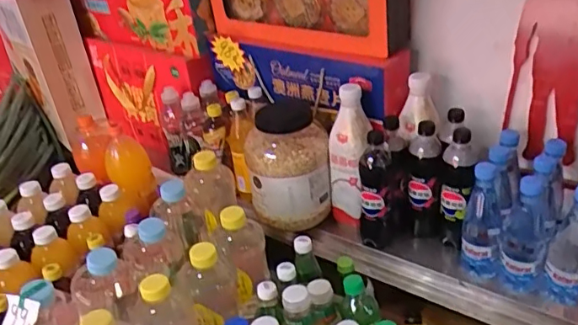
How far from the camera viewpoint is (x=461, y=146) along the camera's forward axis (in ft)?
3.118

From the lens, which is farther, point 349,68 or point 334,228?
point 334,228

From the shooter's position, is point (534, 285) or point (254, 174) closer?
point (534, 285)

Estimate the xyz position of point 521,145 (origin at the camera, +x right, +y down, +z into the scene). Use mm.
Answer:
(440, -33, 1034)

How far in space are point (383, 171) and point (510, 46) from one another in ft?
1.034

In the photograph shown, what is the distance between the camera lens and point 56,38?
67.03 inches

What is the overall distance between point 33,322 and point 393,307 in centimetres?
70.0

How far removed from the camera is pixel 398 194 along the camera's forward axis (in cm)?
105.9

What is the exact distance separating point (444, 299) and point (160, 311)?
54.6cm

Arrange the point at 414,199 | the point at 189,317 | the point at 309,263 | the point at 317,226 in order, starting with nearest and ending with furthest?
the point at 189,317 < the point at 309,263 < the point at 414,199 < the point at 317,226

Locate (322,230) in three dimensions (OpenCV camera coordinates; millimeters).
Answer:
(70, 144, 1158)

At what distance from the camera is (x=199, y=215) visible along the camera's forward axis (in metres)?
0.894

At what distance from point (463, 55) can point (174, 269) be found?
2.191 ft

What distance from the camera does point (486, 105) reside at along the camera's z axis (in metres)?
1.025

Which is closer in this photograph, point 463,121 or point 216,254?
point 216,254

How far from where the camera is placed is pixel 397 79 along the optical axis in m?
1.021

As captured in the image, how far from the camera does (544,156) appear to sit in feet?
3.053

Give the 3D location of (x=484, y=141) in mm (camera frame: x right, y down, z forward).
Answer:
(376, -41, 1049)

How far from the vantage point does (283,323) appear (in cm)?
83.4

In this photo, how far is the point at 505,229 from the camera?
0.934m

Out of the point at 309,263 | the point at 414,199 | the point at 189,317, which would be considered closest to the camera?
the point at 189,317

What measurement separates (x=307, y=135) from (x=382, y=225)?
230mm

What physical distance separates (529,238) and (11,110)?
2.027 meters
